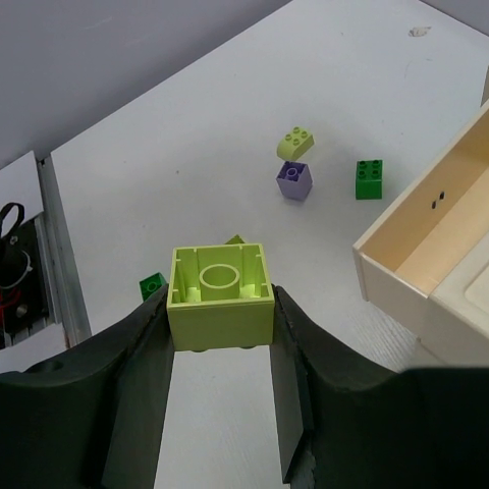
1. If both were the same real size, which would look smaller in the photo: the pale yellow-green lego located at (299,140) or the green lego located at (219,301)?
the pale yellow-green lego
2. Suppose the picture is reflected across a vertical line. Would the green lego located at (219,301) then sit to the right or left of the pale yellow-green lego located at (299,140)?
right
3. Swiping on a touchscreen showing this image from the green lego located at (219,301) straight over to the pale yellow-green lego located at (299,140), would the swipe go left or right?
right
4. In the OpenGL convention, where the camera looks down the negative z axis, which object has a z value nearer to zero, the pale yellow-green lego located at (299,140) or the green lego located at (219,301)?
the green lego
